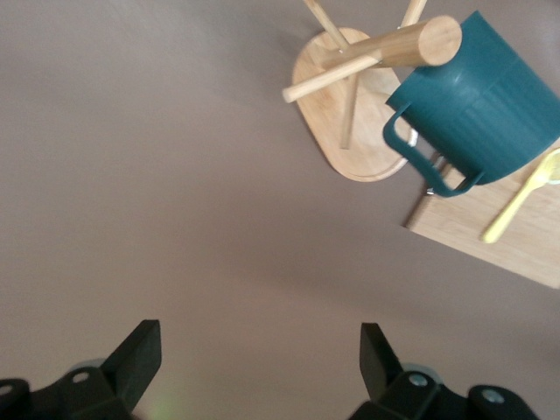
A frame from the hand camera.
Q: In your own frame, how far and which ways do you need to move to touch the light wooden mug tree at (x=354, y=87)?
(A) 0.080 m to the right; 0.170 m down; 0.182 m forward
(B) 0.080 m to the right; 0.170 m up; 0.182 m forward
(C) 0.080 m to the left; 0.170 m down; 0.182 m forward
(D) 0.080 m to the left; 0.170 m up; 0.182 m forward
A: B
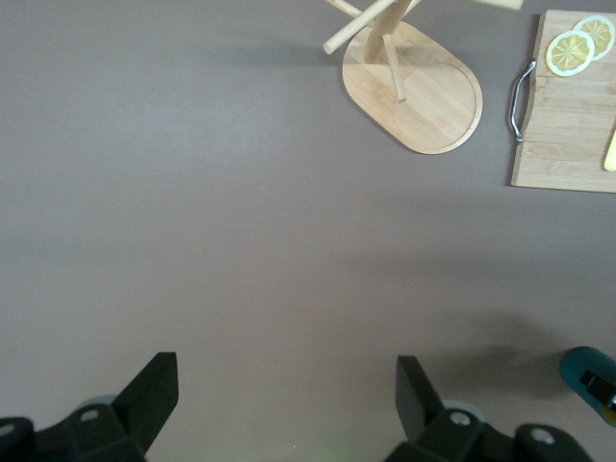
Q: In your own frame, how far and which ways do you need to move to touch the light wooden mug tree at (x=390, y=52)?
(A) 0.096 m to the left; 0.238 m down; 0.260 m forward
(B) 0.096 m to the left; 0.238 m up; 0.260 m forward
(C) 0.096 m to the right; 0.238 m down; 0.260 m forward
(D) 0.096 m to the right; 0.238 m up; 0.260 m forward
A: D
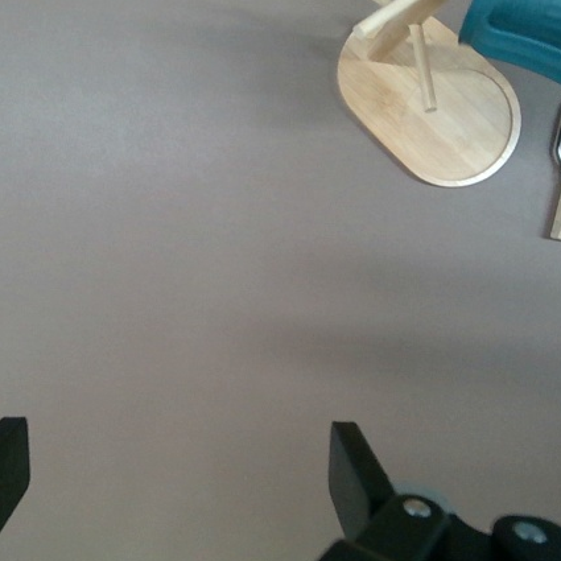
Q: In your own frame, how far and which ways do you need to move to touch the light wooden mug tree at (x=429, y=97)?
(A) 0.186 m to the left; 0.170 m up; 0.265 m forward
(B) 0.186 m to the right; 0.170 m down; 0.265 m forward
(C) 0.186 m to the right; 0.170 m up; 0.265 m forward
(D) 0.186 m to the left; 0.170 m down; 0.265 m forward
A: C
